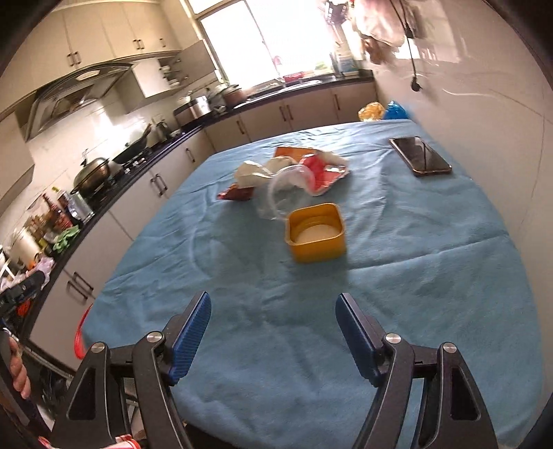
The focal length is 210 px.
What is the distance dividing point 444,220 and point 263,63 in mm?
2157

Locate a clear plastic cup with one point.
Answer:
(287,193)

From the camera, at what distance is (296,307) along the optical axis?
194mm

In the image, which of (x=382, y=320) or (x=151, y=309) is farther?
(x=151, y=309)

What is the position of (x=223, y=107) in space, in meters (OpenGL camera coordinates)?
(-0.488, 1.300, -1.777)

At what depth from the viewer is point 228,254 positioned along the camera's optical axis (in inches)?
11.25

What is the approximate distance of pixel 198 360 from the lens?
180mm

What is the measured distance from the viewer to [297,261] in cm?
23.3

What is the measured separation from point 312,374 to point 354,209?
0.207m

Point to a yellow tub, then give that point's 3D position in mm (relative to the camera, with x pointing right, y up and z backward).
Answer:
(316, 233), at (52, 6, -246)

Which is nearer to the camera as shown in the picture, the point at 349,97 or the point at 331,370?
the point at 331,370

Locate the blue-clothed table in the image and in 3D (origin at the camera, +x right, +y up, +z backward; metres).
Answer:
[397,283], at (0.118, -0.043, -0.171)

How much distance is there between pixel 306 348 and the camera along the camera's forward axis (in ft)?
0.529

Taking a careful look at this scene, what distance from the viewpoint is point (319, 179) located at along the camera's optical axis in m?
0.330

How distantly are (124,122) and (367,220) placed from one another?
2043mm

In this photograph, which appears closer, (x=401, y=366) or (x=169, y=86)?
(x=401, y=366)

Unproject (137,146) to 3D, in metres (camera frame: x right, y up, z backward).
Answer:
(-0.937, 0.636, -1.155)

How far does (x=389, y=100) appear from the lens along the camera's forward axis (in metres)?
0.885

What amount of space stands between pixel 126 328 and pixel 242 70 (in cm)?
228.6

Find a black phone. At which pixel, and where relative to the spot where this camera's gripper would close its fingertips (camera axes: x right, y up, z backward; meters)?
(420, 155), offset (0.269, 0.187, -0.167)

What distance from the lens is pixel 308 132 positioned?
0.555 m
